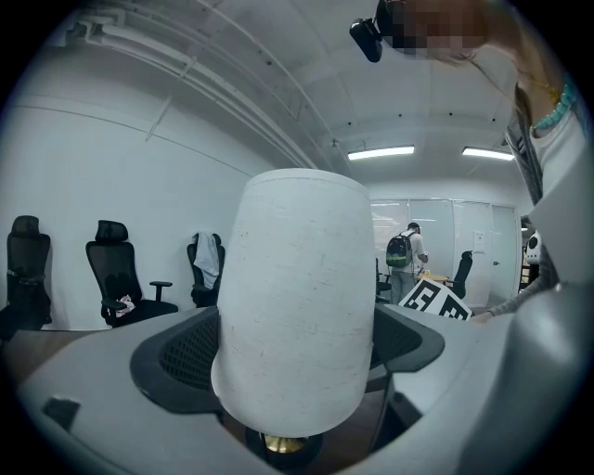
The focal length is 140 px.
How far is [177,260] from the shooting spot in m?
1.254

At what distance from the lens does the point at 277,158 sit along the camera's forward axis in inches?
104.95

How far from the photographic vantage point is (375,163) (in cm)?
325.7

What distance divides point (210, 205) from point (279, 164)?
177.1 centimetres

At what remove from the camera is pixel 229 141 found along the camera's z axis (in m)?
1.728

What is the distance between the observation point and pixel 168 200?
45.78 inches

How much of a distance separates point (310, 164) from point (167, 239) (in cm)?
269.4

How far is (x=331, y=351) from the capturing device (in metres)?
0.052

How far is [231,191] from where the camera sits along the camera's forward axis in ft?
6.000

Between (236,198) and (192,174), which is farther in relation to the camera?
(236,198)

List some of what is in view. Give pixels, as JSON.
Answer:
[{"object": "white shade", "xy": [298, 277]}]

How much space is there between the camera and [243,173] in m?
1.990

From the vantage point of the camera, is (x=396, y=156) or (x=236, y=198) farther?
(x=396, y=156)

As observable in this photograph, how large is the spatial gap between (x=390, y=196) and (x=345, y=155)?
153.1 cm

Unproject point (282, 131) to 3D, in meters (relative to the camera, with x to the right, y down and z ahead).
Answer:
(-0.224, -1.632, 1.805)

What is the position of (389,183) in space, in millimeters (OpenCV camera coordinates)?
(2341, -1427, 3061)

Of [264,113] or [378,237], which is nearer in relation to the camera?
[264,113]

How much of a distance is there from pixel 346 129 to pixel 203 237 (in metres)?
3.411
